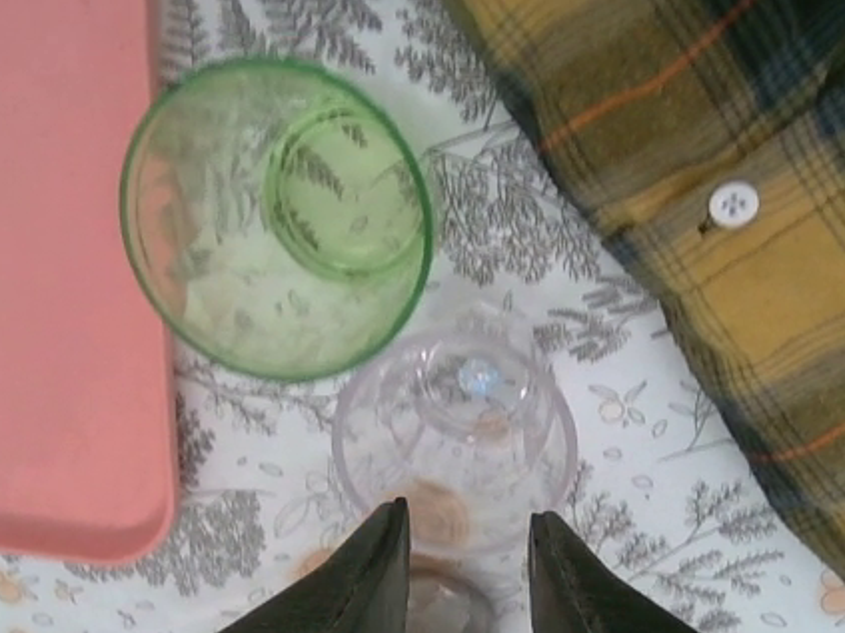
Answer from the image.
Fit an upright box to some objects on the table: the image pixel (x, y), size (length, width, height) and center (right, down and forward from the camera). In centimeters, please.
1. green transparent cup: [274, 216], [7.2, 6.4, 7.5], [-3.3, -2.8, 22.6] cm

